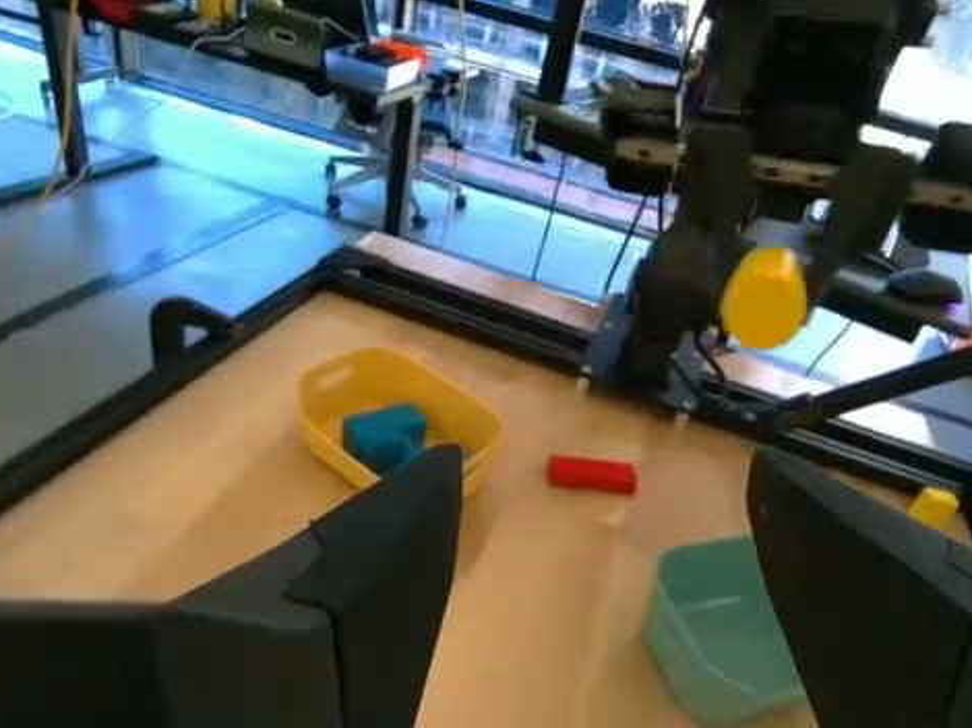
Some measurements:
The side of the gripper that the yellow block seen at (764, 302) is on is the right.
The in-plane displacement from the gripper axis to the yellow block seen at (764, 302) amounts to 90 mm to the right and 26 mm down.
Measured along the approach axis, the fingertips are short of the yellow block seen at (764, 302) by 208 mm.
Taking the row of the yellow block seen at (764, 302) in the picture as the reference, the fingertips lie below it.
